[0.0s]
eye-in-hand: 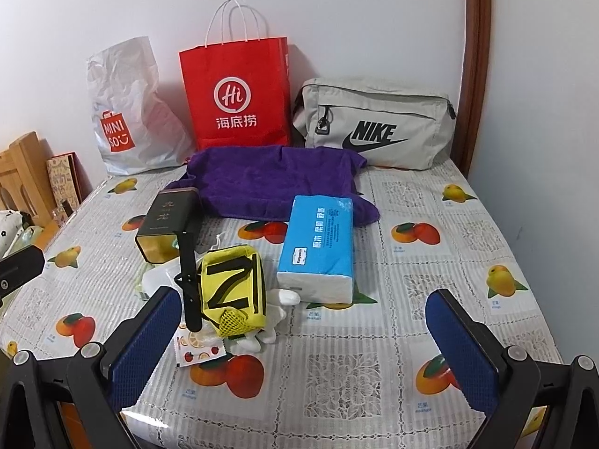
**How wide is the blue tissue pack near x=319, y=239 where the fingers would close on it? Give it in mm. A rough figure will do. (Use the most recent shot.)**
85 millimeters

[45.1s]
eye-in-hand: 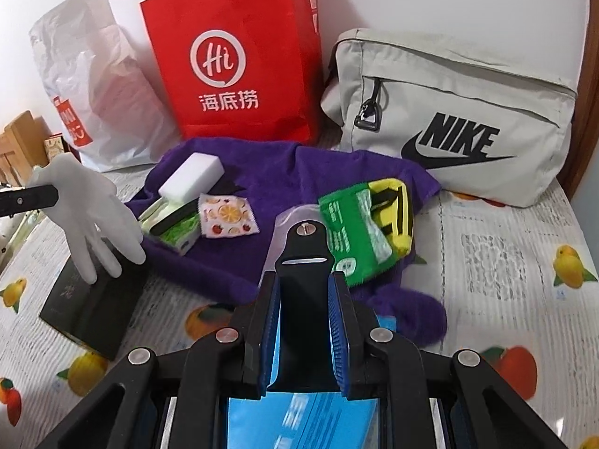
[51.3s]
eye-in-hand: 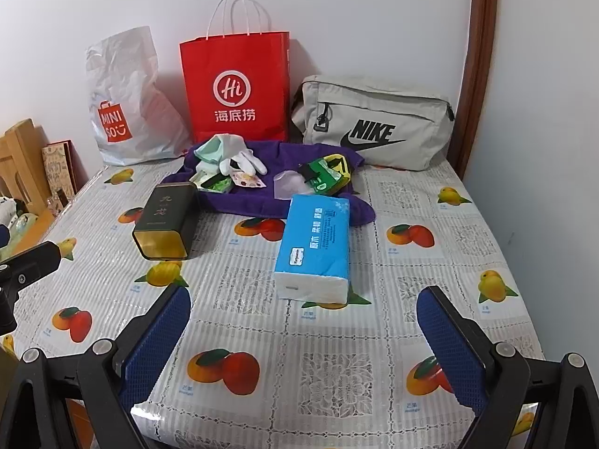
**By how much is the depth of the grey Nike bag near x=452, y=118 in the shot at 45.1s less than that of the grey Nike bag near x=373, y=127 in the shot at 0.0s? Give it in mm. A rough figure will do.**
302 millimeters

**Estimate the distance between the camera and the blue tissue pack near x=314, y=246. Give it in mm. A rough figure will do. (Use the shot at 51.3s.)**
354 millimeters

